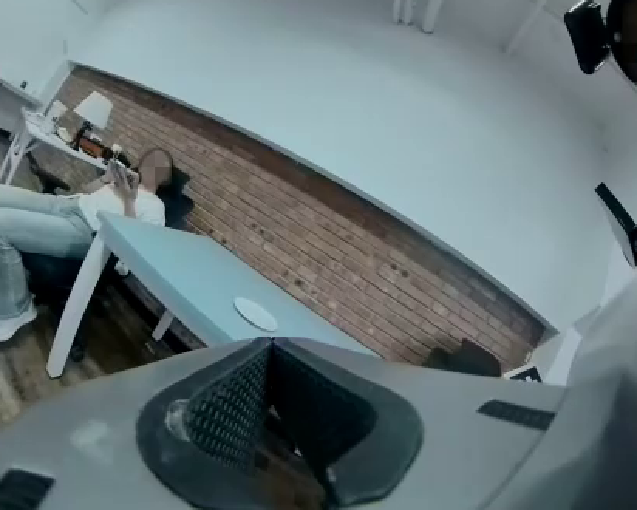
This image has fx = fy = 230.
Depth reading at the surface at column 439, row 42?
(1) 120.6 centimeters
(2) 25.6 centimeters
(3) 11.8 centimeters
(4) 55.6 centimeters
(1) 120.6 centimeters
Please report the distance between the lens and the surface at column 78, row 79.
(1) 139.1 centimeters
(2) 249.0 centimeters
(3) 445.9 centimeters
(1) 139.1 centimeters
Taking the surface at column 126, row 244 as the reference, how far behind it is the plate at column 255, row 312 in depth?
(1) 27.2 centimeters
(2) 19.3 centimeters
(3) 9.7 centimeters
(4) 13.7 centimeters
(2) 19.3 centimeters
Can you tell if the surface at column 308, row 112 is more than 300 centimeters away from the camera?
(1) No
(2) Yes
(1) No
Looking at this photo, what's the depth of the surface at column 56, row 197?
(1) 57.0 centimeters
(2) 38.1 centimeters
(1) 57.0 centimeters
Could you check if the surface at column 455, row 192 is closer to the camera than 200 centimeters?
(1) No
(2) Yes
(2) Yes
What's the z-distance of the surface at column 354, row 142 from the camera?
(1) 44.1 centimeters
(2) 119.2 centimeters
(3) 72.5 centimeters
(2) 119.2 centimeters
Using depth, how far is the surface at column 455, row 192 from the plate at column 255, row 312?
(1) 115.1 centimeters
(2) 56.4 centimeters
(1) 115.1 centimeters
